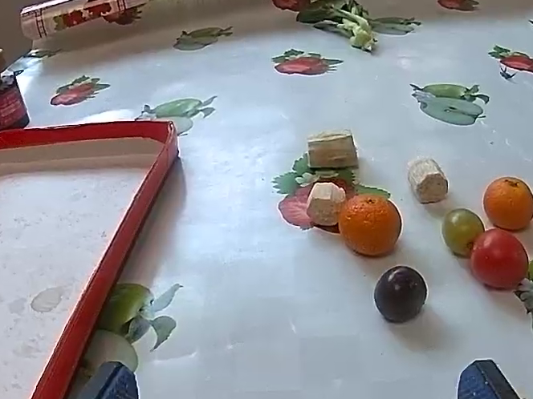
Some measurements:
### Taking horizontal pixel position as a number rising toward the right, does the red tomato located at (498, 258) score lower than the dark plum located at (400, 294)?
no

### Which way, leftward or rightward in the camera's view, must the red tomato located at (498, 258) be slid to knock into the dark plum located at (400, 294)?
leftward

